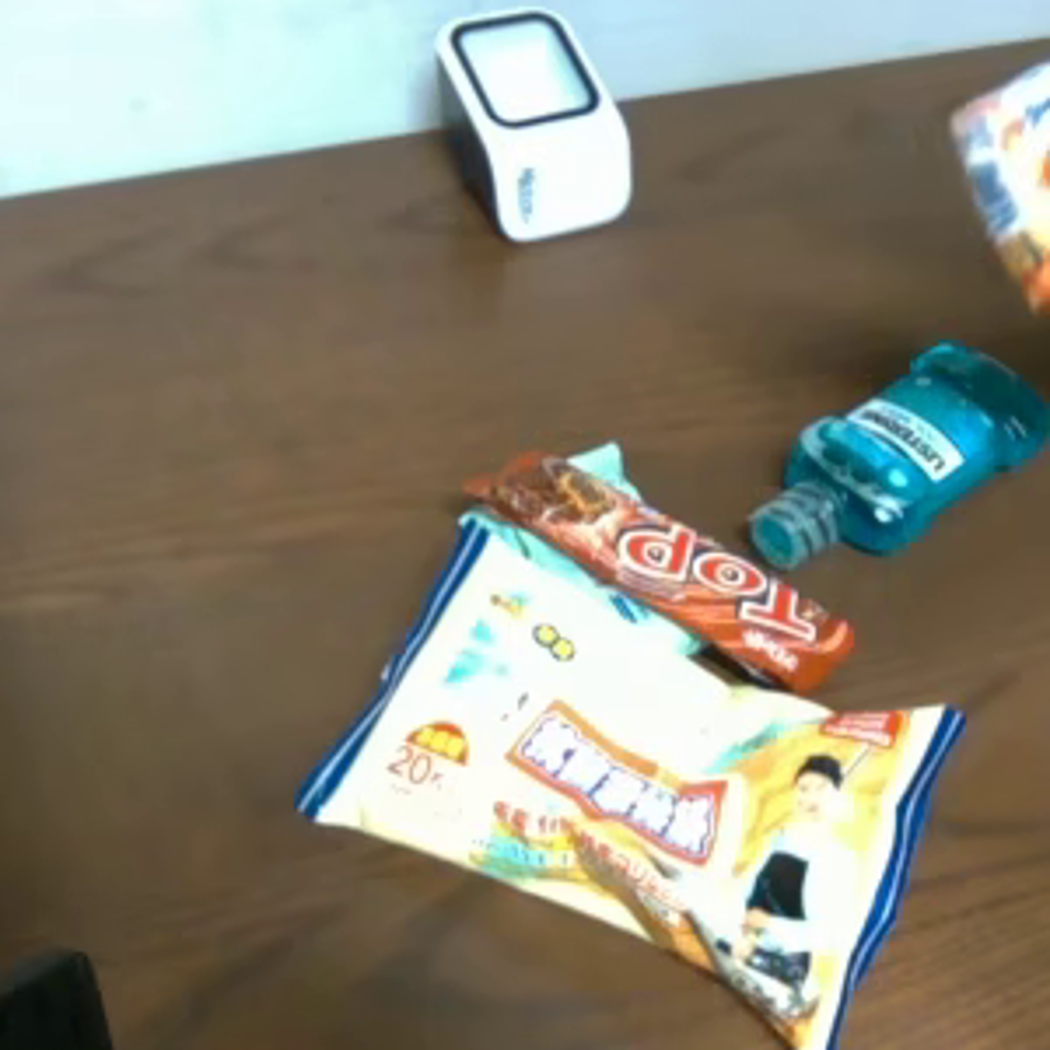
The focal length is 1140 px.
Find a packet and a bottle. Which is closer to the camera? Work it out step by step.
Packet: pixel (642, 554), depth ~ 48.4 cm
Bottle: pixel (953, 425), depth ~ 55.6 cm
Compare the depths: 48.4 < 55.6
Closer: packet
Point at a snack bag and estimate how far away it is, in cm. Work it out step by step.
Location: (680, 803)
Edges: (405, 650), (899, 899)
Apparent size = sqrt((899 - 405)**2 + (899 - 650)**2) = 553 px
Physical size ~ 20.6 cm
Distance = focal length * physical size / apparent size = 1140 * 20.6 / 553 = 42.5 cm
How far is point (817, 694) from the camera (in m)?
0.497
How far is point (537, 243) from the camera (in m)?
0.689
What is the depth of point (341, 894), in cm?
42.3
